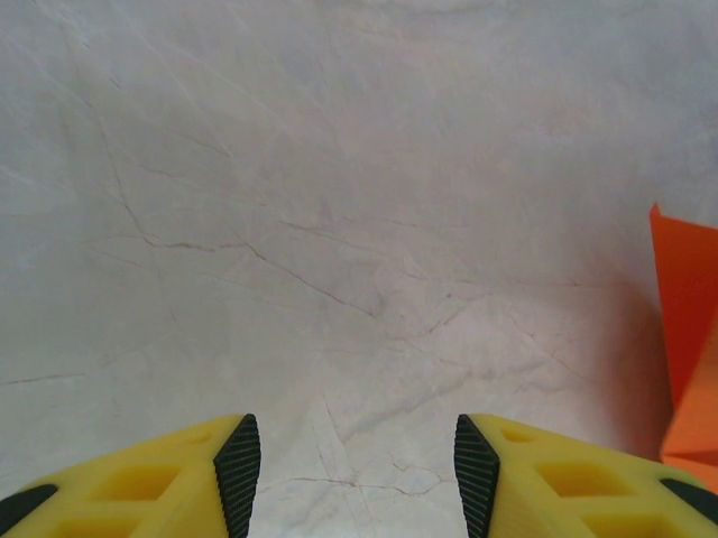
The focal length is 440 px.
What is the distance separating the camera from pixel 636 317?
0.239 m

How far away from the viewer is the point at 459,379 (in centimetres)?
19.6

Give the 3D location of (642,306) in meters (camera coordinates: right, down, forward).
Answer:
(0.160, 0.020, 0.241)

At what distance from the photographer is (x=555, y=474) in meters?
0.070

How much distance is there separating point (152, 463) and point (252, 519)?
0.355ft

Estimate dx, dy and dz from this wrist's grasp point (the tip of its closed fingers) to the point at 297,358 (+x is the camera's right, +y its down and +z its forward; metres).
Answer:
(-0.022, -0.001, 0.080)

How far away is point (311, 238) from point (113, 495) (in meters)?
0.126

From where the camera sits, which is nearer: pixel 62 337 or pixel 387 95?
pixel 62 337

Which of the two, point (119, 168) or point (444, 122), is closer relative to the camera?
point (119, 168)

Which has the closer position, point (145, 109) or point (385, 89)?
point (145, 109)

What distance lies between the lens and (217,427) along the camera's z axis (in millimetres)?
82

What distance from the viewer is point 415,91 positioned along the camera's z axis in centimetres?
20.7

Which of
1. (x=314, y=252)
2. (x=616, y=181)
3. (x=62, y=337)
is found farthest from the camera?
(x=616, y=181)

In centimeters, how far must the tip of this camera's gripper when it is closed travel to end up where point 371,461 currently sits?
9.5

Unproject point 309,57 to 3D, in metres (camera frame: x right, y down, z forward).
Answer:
(-0.019, -0.092, 0.190)

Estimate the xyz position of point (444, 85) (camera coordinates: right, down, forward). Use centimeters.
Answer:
(4.5, -9.0, 21.3)

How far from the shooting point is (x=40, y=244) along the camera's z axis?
0.147 metres

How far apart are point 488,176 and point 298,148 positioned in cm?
9.5

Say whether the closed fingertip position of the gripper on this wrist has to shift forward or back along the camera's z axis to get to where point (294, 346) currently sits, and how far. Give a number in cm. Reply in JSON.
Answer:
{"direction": "forward", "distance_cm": 8.0}

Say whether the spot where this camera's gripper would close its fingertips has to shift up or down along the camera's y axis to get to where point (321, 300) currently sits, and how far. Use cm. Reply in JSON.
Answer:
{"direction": "up", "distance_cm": 2.3}

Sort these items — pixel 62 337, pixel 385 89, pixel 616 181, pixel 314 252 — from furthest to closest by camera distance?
pixel 616 181, pixel 385 89, pixel 314 252, pixel 62 337

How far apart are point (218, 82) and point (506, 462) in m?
0.169

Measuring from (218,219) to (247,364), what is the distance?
57 millimetres

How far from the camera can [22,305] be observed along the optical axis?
14.4 cm

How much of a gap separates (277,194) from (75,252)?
0.246 ft

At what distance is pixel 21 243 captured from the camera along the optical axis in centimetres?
14.6

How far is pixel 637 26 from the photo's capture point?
10.59 inches
